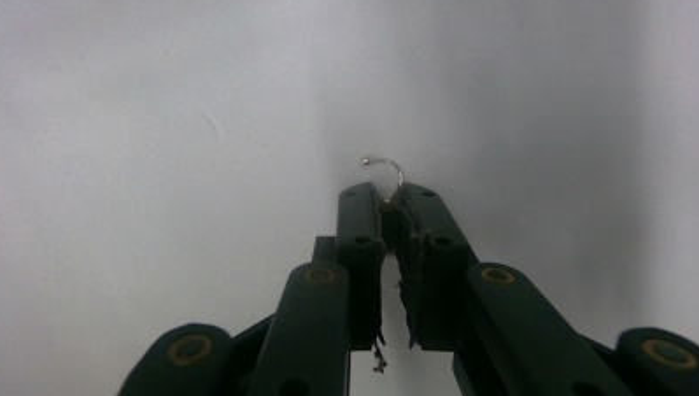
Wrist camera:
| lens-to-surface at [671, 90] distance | 9.9 cm |
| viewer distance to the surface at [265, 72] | 9.6 cm |
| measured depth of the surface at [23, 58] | 9.3 cm |
